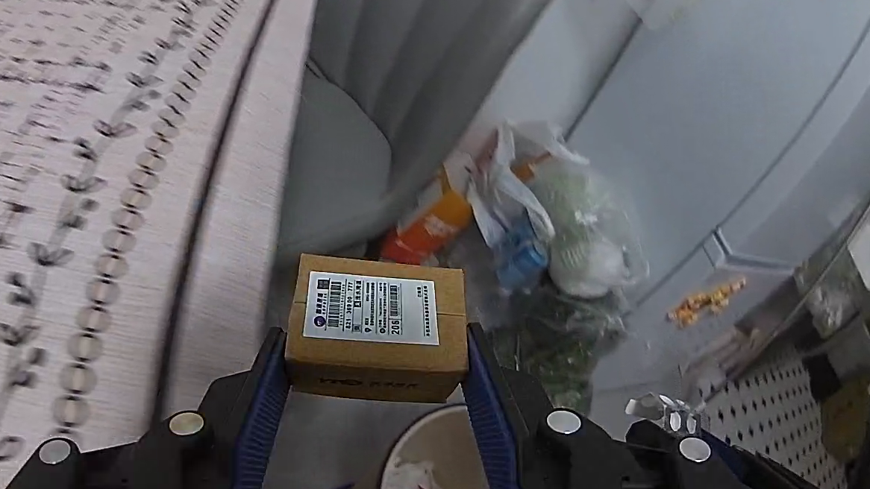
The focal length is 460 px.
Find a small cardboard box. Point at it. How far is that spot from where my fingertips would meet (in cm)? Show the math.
Where the fingertips would meet: at (370, 341), depth ≈ 13.1 cm
Small cardboard box: at (374, 331), depth ≈ 11.1 cm
Forward = object depth − fingertip depth = 11.1 − 13.1 = -2.0 cm
Right of the fingertips ≈ 0.1 cm
Down from the fingertips ≈ -0.8 cm
Total distance = √(forward² + right² + down²) = √((-2.0)² + 0.1² + (-0.8)²) = 2.2 cm
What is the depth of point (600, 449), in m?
0.066
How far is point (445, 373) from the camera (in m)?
0.108
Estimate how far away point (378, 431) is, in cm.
88.5
